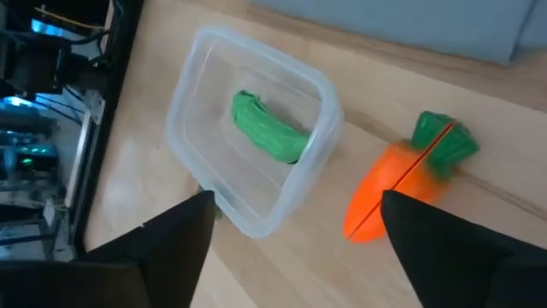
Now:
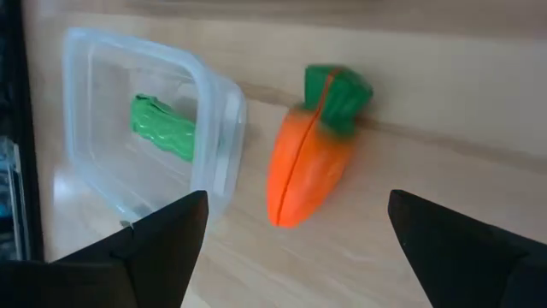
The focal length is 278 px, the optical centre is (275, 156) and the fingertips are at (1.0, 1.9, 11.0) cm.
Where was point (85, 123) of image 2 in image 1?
[187, 103]
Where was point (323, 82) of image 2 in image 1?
[440, 130]
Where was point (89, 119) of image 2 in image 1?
[192, 100]
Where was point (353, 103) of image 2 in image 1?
[459, 153]
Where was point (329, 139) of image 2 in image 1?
[427, 179]
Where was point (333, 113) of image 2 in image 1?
[438, 157]
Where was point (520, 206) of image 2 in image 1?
out of view
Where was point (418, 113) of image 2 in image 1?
[511, 176]
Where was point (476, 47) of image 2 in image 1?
out of view
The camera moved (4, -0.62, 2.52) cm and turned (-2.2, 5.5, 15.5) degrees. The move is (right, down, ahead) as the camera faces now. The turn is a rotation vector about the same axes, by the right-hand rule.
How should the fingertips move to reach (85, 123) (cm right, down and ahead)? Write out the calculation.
Same point in image 1: (187, 103)
Lens distortion: small
Corrected for the turn = (187, 103) rotated by (2.2, -5.5, -15.5) degrees = (143, 120)
Parallax in x = 143 - 85 = 58 px
Pixels from centre = 143 - 275 = -132 px
Depth = (focal length * move right - pixels from centre * move ahead) / parallax = (278 * 4 - (-132) * 2.52) / 58 = (1112 - (-332.64)) / 58 = 1444.64 / 58 = 24.9 cm
Right of the camera ~ -17.4 cm
Down from the camera ~ -3.0 cm
From the fingertips = (right, down, depth) - fingertips = (-17.4, -3.0, 24.9) - (1.0, 1.9, 11.0) = (-18.4, -4.9, 13.9) cm
Would the fingertips close on that exact spot? no
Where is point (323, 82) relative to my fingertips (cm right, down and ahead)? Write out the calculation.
Same point in image 1: (440, 130)
Lens distortion: small
Corrected for the turn = (440, 130) rotated by (2.2, -5.5, -15.5) degrees = (394, 83)
Parallax in x = 394 - 323 = 71 px
Pixels from centre = 394 - 275 = 119 px
Depth = (focal length * move right - pixels from centre * move ahead) / parallax = (278 * 4 - 119 * 2.52) / 71 = (1112 - 299.88) / 71 = 812.12 / 71 = 11.4 cm
Right of the camera = (x - centre x) * depth / focal length = (323 - 275) * 11.4 / 278 = 2.0 cm
Down from the camera = (y - centre y) * depth / focal length = (82 - 156) * 11.4 / 278 = -3.0 cm
From the fingertips = (right, down, depth) - fingertips = (2.0, -3.0, 11.4) - (1.0, 1.9, 11.0) = (1.0, -4.9, 0.4) cm
Would the fingertips close on that exact spot? no
